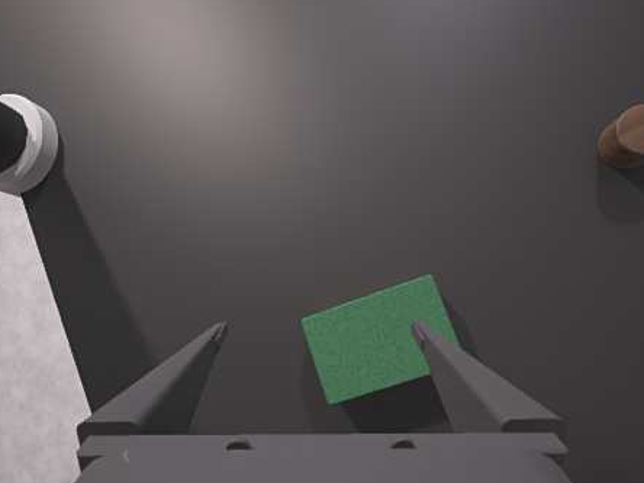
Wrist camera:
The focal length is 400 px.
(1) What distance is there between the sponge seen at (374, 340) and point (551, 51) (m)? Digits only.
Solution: 0.248
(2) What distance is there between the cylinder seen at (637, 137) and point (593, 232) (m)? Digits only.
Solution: 0.064
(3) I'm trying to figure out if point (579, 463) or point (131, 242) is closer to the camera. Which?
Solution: point (579, 463)
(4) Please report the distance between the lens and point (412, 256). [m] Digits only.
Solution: 0.300
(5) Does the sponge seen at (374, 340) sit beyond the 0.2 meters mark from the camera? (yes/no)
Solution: yes
